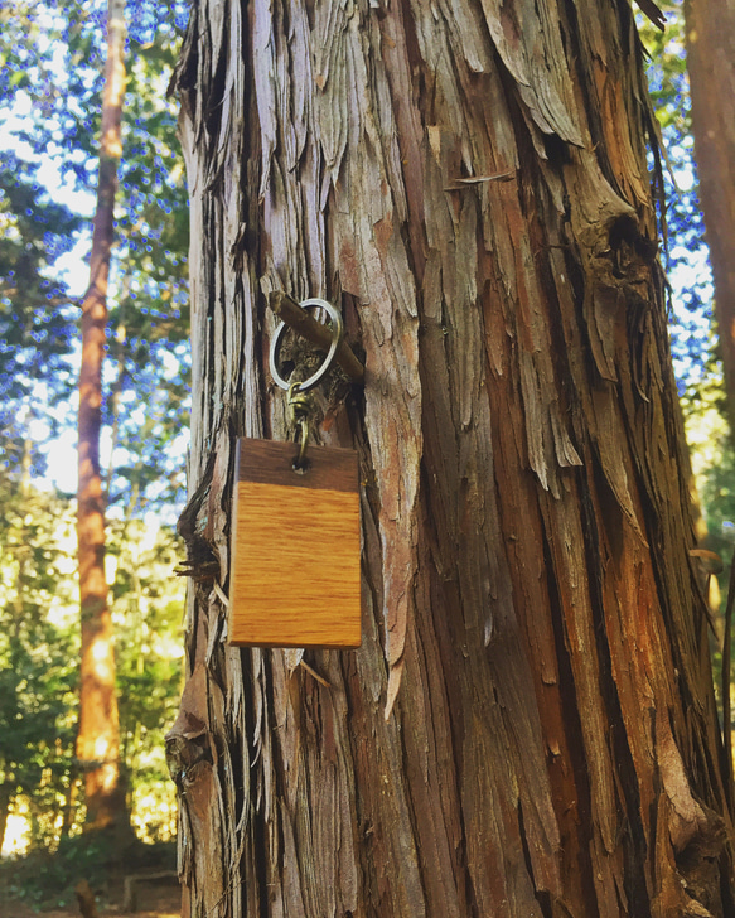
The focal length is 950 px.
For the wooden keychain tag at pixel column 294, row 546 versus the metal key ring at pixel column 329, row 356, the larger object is the wooden keychain tag.
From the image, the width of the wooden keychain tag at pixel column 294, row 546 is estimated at three centimetres.
